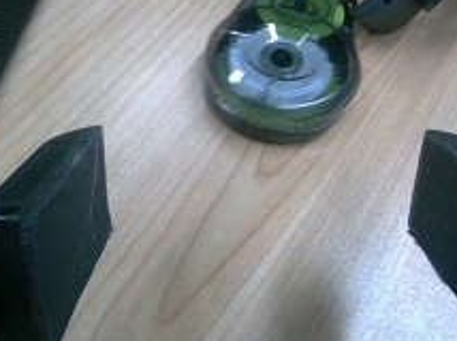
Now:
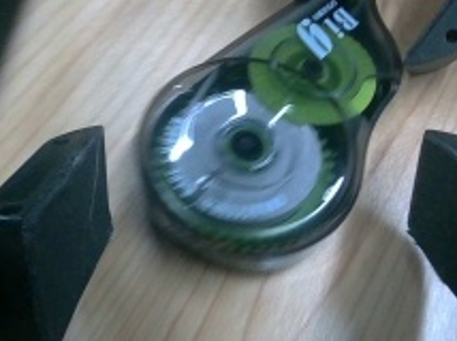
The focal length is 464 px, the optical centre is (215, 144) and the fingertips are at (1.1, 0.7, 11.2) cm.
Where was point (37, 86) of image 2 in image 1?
[41, 69]
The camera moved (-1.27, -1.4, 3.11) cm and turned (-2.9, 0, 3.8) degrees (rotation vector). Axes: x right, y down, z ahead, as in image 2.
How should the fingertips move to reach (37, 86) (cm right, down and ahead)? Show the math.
In image 1: (41, 69)
Lens distortion: small
Without the rotation = (41, 69) rotated by (2.9, 0, -3.8) degrees = (34, 57)
Parallax in y = 57 - 86 = -29 px
Pixels from centre = 57 - 144 = -87 px
Depth = (focal length × move down - pixels from centre × move ahead) / parallax = (464 × (-1.4) - (-87) × 3.11) / (-29) = (-649.6 - (-270.57)) / (-29) = -379.03 / (-29) = 13.1 cm
Right of the camera = (x - centre x) × depth / focal length = (37 - 215) × 13.1 / 464 = -5.0 cm
Down from the camera = (y - centre y) × depth / focal length = (86 - 144) × 13.1 / 464 = -1.6 cm
From the fingertips = (right, down, depth) - fingertips = (-5.0, -1.6, 13.1) - (1.1, 0.7, 11.2) = (-6.1, -2.3, 1.9) cm
If I closed now, would that point be between the fingertips? no
